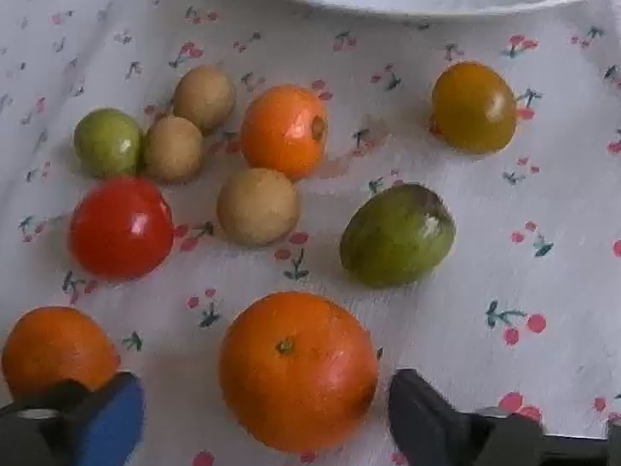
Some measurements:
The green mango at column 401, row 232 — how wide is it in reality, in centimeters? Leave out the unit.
3.3
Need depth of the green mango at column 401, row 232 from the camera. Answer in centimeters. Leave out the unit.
16.9
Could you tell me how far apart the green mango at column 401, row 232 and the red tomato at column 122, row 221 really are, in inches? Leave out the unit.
3.6
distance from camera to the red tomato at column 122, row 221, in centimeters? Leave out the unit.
20.5
